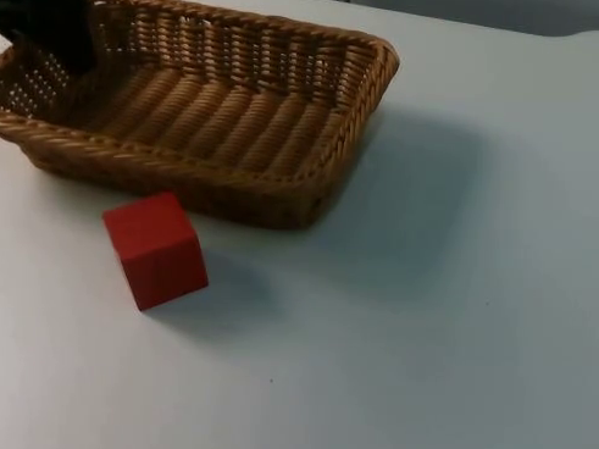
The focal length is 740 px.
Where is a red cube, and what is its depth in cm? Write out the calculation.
Position in the image: (155, 240)
Endpoints: (139, 200), (176, 297)
Span in the image = √((176 - 139)² + (297 - 200)²) = 104 px
Real span ≈ 6.8 cm
Distance from the camera = focal length · real span / span in the image = 740 · 6.8 / 104 = 48.4 cm
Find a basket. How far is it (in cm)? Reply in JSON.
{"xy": [233, 110], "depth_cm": 64.0}
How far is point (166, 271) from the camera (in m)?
0.48
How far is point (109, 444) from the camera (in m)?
0.43
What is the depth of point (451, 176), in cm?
59.5
